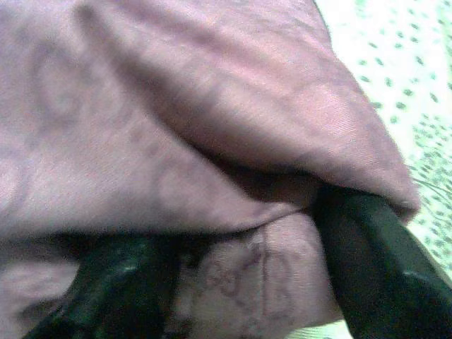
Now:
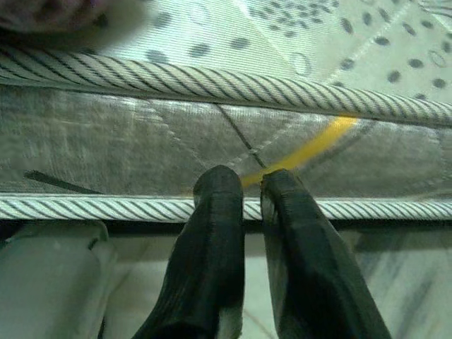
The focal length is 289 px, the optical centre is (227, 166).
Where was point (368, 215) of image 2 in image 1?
out of view
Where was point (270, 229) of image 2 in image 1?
on the gripper
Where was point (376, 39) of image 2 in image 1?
out of view
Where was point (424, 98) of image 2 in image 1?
out of view
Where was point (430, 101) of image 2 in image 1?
out of view
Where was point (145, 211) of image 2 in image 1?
out of view
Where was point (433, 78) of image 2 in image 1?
out of view
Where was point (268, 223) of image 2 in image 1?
on the gripper
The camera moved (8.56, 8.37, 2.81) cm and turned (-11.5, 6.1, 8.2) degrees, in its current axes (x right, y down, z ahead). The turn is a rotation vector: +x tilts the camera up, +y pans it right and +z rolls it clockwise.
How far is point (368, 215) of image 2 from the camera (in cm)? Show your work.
In image 1: out of view, so can't triangulate
Estimated depth ≈ 19.4 cm
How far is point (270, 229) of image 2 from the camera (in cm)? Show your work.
In image 1: it moves with the camera, so can't triangulate
Estimated depth ≈ 8.0 cm
